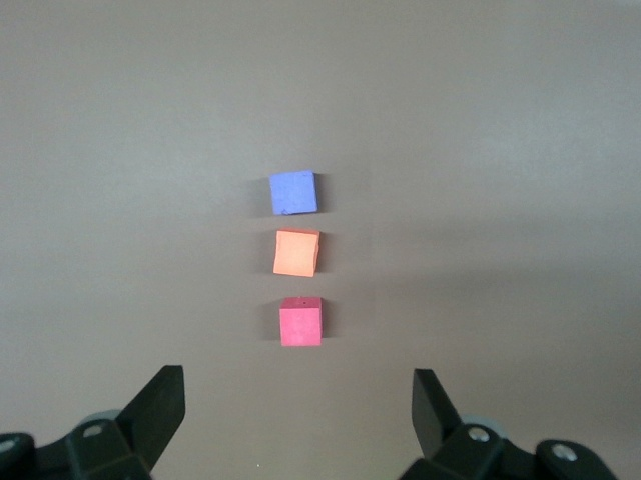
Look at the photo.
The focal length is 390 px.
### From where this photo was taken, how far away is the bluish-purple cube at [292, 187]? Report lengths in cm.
55.6cm

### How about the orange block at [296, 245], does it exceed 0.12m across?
no

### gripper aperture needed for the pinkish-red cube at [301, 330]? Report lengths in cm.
6.0cm

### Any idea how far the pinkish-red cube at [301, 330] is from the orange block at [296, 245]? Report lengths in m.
0.130m

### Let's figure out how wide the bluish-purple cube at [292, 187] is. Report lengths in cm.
6.3cm

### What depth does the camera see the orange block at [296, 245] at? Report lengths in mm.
573mm

